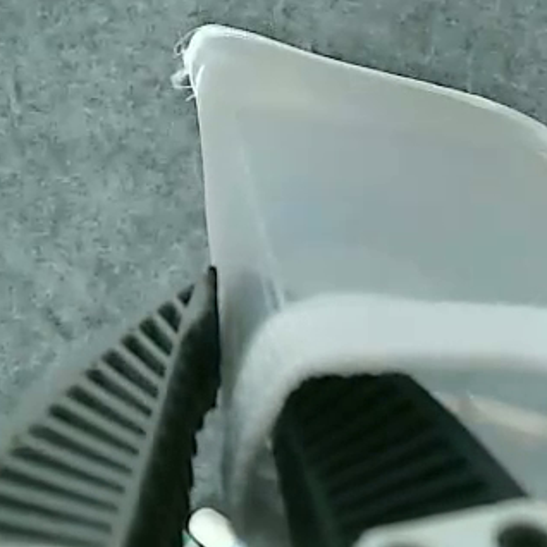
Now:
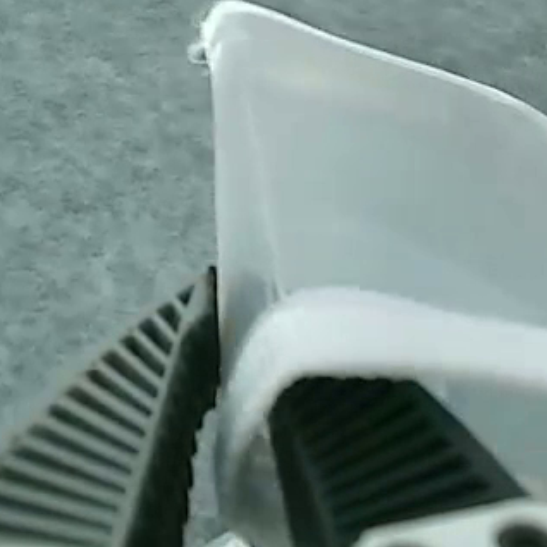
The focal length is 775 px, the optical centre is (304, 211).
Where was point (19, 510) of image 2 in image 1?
on the gripper
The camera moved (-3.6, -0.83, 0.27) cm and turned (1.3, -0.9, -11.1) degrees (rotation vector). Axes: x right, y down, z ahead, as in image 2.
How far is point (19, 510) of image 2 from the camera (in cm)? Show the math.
Same point in image 1: it moves with the camera, so can't triangulate
Depth by eye: about 8.2 cm
